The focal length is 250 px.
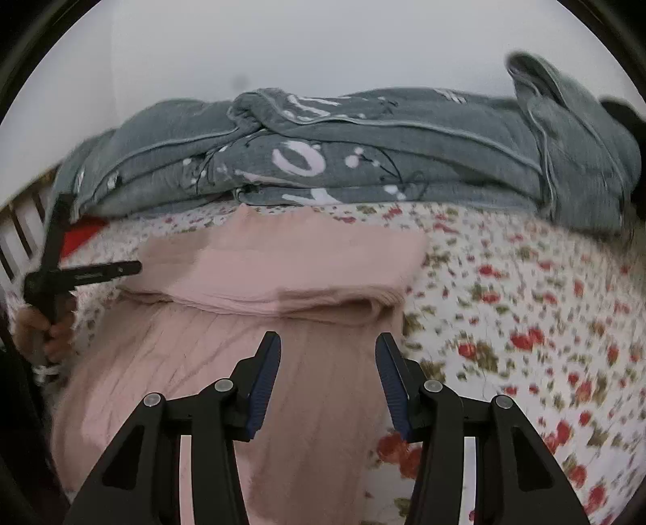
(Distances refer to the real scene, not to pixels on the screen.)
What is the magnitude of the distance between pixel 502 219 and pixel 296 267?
0.34m

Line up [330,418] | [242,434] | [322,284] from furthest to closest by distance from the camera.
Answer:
[322,284] > [330,418] > [242,434]

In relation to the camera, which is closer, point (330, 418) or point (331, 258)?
point (330, 418)

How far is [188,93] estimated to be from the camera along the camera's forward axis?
1.988ft

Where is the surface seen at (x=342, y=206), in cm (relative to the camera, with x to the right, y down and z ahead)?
(2.4, -11.5, 40.5)

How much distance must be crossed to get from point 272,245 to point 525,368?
31.1cm

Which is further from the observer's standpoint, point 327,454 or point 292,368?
point 292,368

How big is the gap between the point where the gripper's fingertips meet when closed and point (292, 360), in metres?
0.06

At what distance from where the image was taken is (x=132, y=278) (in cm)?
27.1

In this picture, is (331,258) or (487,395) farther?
(331,258)

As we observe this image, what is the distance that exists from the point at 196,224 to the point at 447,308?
0.46 metres

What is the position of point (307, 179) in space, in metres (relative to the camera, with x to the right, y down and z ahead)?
(-0.036, -0.166, 0.411)

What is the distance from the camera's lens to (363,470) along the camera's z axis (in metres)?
0.11

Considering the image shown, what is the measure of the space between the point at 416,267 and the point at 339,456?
7.83 inches

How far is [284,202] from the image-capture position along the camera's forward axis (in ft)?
1.44

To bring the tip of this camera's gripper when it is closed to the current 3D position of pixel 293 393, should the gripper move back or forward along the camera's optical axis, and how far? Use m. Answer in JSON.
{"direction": "forward", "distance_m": 0.027}

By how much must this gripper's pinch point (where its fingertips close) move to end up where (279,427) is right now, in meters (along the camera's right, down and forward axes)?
(-0.032, 0.061, 0.007)

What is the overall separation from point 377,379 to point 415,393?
0.295ft

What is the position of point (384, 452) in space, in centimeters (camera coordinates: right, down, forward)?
(3.3, 10.2, 11.6)

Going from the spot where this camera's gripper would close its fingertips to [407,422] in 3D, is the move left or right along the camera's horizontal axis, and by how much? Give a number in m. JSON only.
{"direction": "right", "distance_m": 0.024}

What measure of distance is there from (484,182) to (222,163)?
19.16 inches

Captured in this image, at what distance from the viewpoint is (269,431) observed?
13.4 centimetres

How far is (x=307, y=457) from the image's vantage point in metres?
0.12

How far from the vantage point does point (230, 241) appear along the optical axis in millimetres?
340

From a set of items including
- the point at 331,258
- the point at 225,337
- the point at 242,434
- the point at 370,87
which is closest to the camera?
the point at 242,434

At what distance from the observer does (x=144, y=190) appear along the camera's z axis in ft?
1.52

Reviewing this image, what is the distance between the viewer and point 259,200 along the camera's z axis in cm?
45.6
